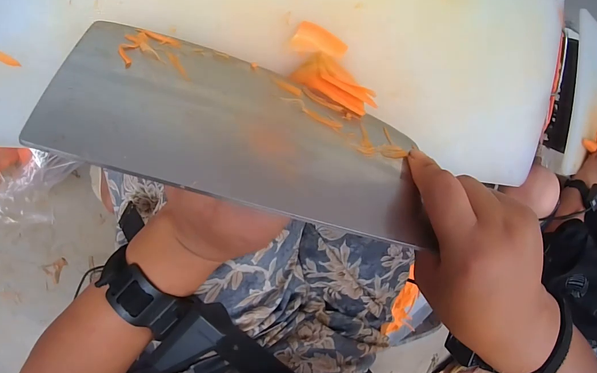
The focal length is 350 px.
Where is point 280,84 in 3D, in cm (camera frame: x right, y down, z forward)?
(-0.8, -5.2, 17.5)

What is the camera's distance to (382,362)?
1258 millimetres

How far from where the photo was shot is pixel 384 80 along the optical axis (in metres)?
0.240

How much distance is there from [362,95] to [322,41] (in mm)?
44

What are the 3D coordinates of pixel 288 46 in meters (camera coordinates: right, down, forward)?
(-0.004, -0.086, 0.204)

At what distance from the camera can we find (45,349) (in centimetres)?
19.7

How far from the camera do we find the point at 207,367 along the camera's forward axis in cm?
28.8

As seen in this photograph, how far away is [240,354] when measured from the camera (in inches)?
11.57

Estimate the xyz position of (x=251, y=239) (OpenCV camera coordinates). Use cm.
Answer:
(-2.5, 2.8, 18.2)

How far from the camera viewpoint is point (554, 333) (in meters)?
0.175

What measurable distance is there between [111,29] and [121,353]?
22.5 cm

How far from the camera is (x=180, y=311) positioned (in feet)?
0.748

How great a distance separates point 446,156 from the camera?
30.1 centimetres

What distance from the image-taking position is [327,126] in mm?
174

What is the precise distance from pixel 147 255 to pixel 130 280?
0.021 metres
